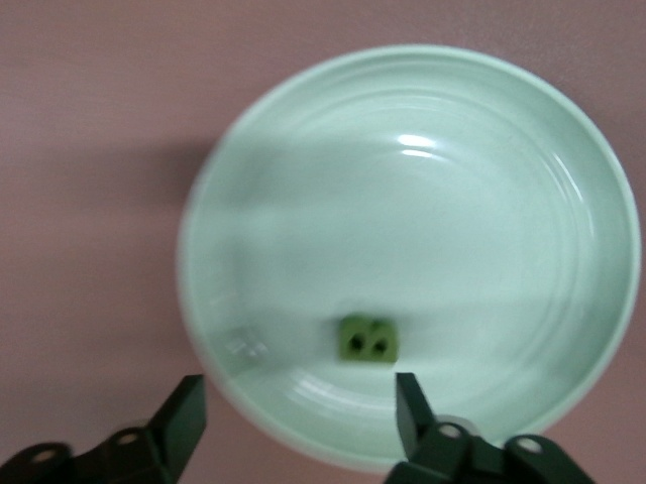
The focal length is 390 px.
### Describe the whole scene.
A round, pale mint plate sits on a plain pinkish-brown surface, with a small green object with two dark holes resting on it. Two black gripper fingers reach in from the bottom edge. The view is slightly blurry, and light glints off the plate's glossy surface.

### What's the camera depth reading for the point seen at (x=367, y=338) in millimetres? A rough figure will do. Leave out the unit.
196

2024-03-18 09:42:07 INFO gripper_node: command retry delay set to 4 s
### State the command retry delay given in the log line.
The command retry delay is 4 s.

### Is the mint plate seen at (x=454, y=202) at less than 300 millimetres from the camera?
Yes.

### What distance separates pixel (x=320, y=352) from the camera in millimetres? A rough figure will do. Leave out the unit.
207

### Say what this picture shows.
A robot gripper is held over a pale mint plate with a small green object on it.

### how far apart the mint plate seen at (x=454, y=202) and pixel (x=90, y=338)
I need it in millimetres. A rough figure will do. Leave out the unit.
209

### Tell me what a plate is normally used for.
Serving or holding food.

